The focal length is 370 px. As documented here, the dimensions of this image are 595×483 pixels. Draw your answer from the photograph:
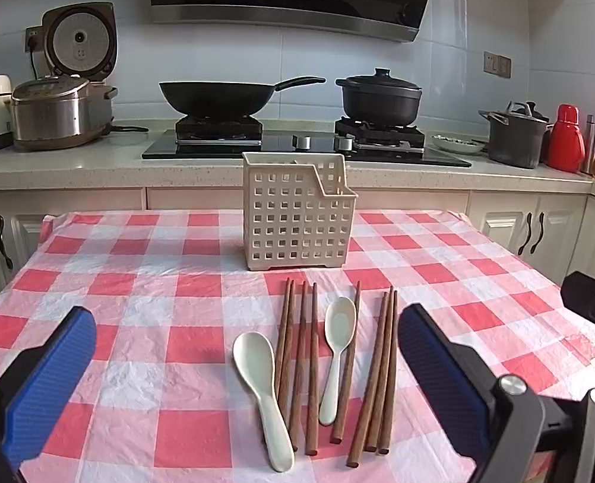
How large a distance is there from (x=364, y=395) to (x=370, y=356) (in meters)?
0.054

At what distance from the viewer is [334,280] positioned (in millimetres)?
489

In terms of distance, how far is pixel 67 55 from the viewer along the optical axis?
88.5cm

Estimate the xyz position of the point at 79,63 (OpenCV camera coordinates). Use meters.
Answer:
(-0.680, -0.562, 0.912)

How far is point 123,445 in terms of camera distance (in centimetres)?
22.1

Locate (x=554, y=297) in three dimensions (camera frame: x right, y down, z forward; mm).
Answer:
(400, 95, 461)

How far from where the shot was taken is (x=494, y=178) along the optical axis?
2.661 ft

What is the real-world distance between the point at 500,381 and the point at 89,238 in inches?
23.74

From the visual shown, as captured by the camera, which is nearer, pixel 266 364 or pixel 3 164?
pixel 266 364

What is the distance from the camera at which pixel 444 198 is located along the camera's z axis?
2.651 feet

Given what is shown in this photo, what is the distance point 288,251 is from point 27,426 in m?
0.437

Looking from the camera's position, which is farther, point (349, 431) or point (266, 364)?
point (266, 364)

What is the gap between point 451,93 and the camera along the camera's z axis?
1.331m

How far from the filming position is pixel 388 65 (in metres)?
1.230

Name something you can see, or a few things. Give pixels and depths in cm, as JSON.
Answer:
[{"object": "empty slotted holder", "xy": [295, 210], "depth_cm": 47.1}, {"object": "checked tablecloth", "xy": [154, 309], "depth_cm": 38.9}]

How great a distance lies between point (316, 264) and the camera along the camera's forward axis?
0.514m

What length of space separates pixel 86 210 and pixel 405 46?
1.226 metres
